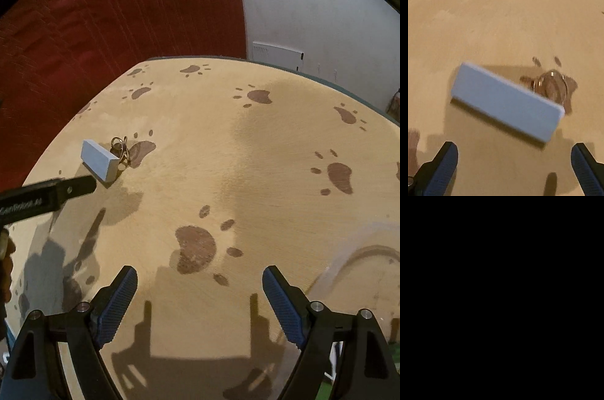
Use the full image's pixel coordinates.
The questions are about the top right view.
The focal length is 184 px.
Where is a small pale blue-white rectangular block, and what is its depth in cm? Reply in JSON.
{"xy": [508, 100], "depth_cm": 14.0}
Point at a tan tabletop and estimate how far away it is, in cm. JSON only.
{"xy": [500, 22], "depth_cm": 20.2}
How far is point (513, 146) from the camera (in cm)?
14.6
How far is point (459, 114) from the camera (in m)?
0.150
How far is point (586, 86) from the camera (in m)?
0.184
